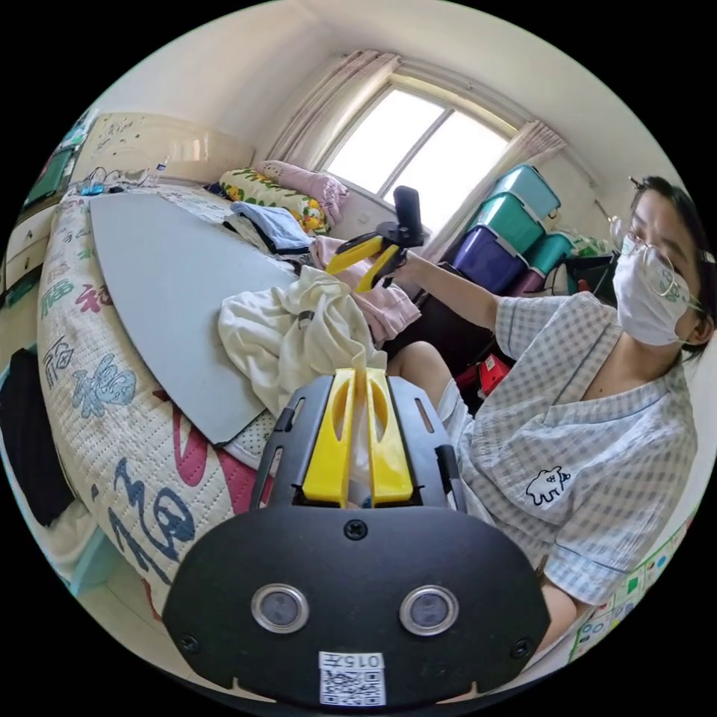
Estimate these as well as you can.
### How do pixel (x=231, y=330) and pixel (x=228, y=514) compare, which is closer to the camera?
That would be pixel (x=228, y=514).

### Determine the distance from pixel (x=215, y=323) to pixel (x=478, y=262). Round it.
It comes to 130 centimeters.

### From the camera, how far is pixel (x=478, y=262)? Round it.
It's 103 centimeters away.

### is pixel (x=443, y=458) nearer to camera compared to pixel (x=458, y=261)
yes

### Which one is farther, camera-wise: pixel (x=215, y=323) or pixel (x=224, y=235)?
It would be pixel (x=224, y=235).

